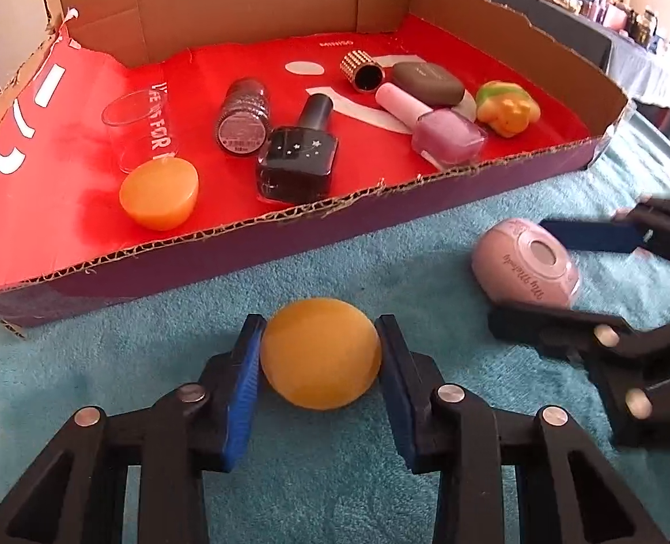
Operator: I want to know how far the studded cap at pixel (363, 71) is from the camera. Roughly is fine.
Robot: ~22 centimeters
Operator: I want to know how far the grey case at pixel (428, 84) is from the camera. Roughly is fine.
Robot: ~21 centimeters
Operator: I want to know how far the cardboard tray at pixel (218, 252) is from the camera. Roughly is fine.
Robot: ~11 centimeters
